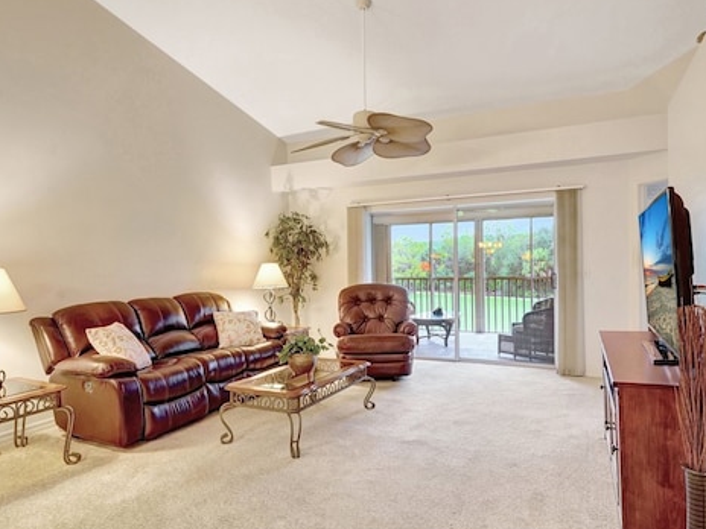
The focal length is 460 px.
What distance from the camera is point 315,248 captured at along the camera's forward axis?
6551 millimetres

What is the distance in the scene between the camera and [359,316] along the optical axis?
5649 millimetres

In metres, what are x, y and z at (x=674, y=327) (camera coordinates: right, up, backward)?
(1.50, -0.29, -2.16)

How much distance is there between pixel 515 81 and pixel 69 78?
4.21 metres

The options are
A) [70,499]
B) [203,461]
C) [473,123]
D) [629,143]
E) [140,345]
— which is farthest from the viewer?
[473,123]

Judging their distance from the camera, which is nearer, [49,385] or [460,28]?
[49,385]

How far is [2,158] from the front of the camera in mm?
3592

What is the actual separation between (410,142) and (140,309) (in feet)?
9.37

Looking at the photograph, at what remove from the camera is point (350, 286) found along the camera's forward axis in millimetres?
5983

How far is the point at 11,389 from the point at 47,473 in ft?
3.03

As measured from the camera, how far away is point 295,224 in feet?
21.6

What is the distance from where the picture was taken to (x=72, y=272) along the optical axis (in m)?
4.07

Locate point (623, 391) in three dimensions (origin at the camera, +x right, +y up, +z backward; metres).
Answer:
(1.14, -0.54, -1.96)

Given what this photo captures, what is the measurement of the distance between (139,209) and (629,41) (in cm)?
480

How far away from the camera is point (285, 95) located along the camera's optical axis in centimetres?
553

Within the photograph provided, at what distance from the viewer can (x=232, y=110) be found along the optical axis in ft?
19.3

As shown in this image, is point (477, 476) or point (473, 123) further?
point (473, 123)

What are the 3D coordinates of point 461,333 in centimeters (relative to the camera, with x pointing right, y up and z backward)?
(145, -93, -619)

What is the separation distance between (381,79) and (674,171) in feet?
9.24

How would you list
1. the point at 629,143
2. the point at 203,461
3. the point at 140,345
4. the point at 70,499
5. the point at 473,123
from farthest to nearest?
the point at 473,123 → the point at 629,143 → the point at 140,345 → the point at 203,461 → the point at 70,499

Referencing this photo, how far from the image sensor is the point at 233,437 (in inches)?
137

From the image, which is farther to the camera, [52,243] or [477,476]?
[52,243]

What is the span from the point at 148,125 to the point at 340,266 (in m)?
3.07
